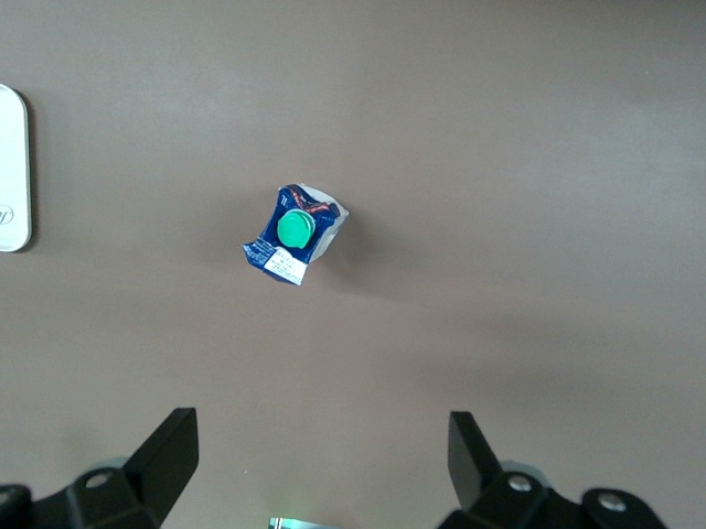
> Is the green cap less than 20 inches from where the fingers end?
Yes.
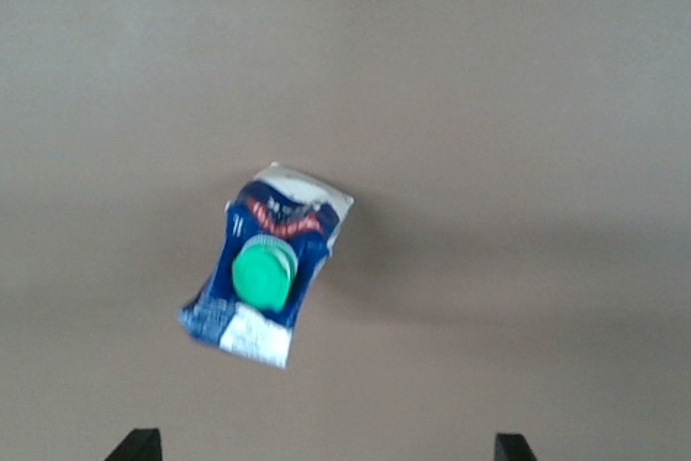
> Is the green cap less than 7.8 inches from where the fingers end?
Yes.
